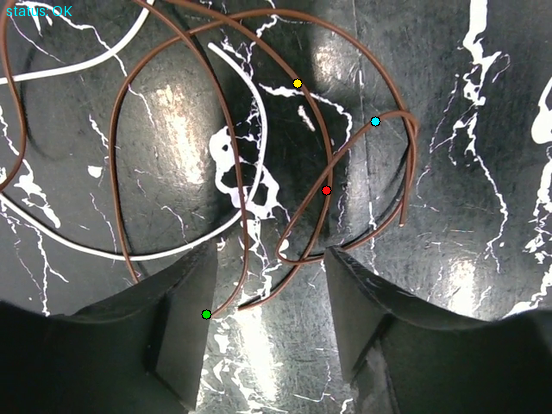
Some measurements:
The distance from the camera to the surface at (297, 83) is 12.5 cm.
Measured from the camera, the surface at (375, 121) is 13.1 cm away.
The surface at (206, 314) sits 12.9 cm from the camera.
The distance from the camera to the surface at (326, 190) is 14.5 cm.
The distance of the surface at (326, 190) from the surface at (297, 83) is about 4.6 cm.
